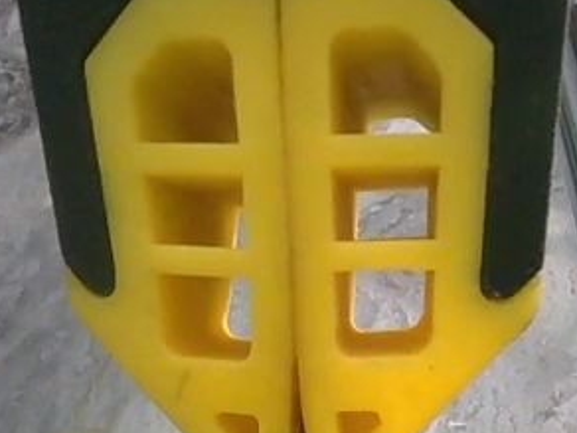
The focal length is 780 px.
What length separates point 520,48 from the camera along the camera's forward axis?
0.236 ft

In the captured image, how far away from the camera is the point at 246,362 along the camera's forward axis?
84mm

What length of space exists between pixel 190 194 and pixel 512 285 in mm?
37

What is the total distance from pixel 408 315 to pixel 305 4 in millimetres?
256

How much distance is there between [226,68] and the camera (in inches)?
3.21

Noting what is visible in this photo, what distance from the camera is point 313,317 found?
0.267ft

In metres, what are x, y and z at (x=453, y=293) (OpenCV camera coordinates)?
(0.017, 0.008, 0.079)

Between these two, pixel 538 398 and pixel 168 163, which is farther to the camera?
pixel 538 398

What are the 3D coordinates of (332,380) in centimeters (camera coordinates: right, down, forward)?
(0.5, 1.8, 8.3)

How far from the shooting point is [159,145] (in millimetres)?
79

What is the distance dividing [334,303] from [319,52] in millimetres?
25

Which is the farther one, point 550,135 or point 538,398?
point 538,398

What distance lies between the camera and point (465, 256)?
0.256ft

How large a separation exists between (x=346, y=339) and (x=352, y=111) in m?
0.03

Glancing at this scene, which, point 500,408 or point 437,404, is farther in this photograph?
point 500,408

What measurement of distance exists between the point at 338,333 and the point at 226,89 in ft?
0.10

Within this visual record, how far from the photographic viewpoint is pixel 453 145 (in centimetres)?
7.5

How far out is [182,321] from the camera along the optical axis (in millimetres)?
88

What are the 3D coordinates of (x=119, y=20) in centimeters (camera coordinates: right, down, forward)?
(-1.7, -1.9, 7.7)

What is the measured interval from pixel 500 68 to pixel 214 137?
0.04m

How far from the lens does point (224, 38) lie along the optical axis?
7.6cm
